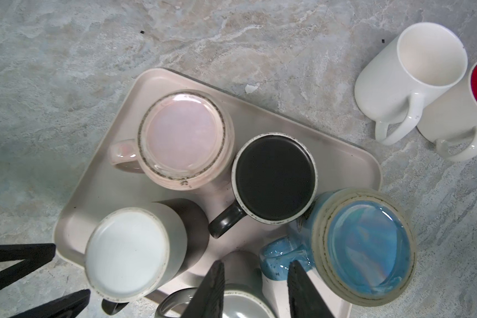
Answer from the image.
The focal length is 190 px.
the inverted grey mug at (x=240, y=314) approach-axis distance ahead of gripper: 15 millimetres
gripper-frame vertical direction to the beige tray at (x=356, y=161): down
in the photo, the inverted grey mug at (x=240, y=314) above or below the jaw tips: below
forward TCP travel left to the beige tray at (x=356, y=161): 194 millimetres
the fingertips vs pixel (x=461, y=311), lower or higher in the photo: higher
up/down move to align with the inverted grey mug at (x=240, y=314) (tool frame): down: 65 millimetres
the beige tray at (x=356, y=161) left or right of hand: right
